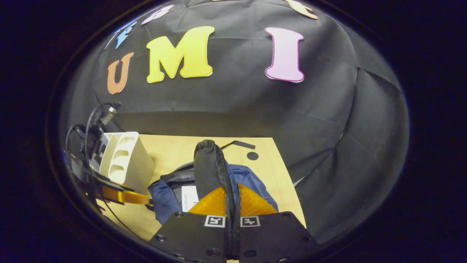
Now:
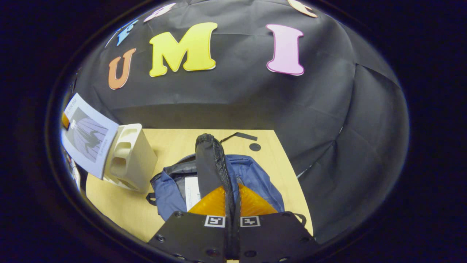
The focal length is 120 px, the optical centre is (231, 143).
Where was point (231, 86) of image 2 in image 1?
[229, 94]
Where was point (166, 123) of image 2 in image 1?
[164, 130]
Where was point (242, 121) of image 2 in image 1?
[240, 129]
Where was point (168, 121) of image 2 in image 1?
[166, 128]
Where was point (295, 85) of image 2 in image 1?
[294, 92]
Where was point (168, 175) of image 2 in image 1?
[165, 183]
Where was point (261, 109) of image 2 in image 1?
[259, 117]
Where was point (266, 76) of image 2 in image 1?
[265, 83]
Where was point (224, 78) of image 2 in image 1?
[221, 86]
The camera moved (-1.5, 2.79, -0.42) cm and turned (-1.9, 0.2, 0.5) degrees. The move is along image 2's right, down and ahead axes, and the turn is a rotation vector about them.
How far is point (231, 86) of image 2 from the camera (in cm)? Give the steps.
Same point in image 1: (229, 94)
Lens distortion: too large to triangulate
Depth by eye ≈ 49.0 cm
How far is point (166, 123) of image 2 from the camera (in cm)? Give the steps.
Same point in image 1: (164, 130)
Lens distortion: too large to triangulate
Depth by eye ≈ 65.3 cm
